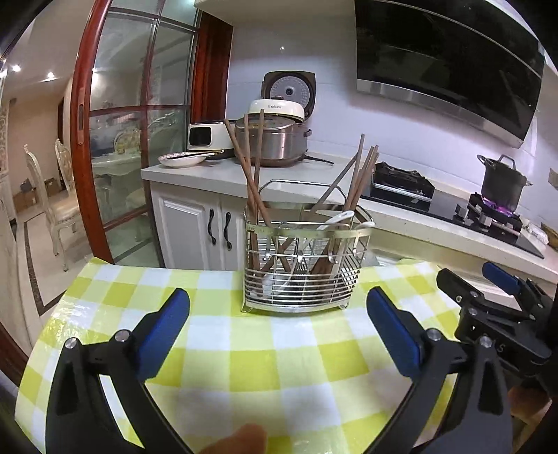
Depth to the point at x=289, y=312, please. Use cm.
27.5 cm
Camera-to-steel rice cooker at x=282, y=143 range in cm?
71.0 cm
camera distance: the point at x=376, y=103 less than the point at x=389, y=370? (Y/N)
N
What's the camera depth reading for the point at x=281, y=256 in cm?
23.7 cm
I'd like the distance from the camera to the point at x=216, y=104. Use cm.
104.7 cm
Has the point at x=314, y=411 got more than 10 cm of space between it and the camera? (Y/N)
Y
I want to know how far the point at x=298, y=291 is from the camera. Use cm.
27.1 cm
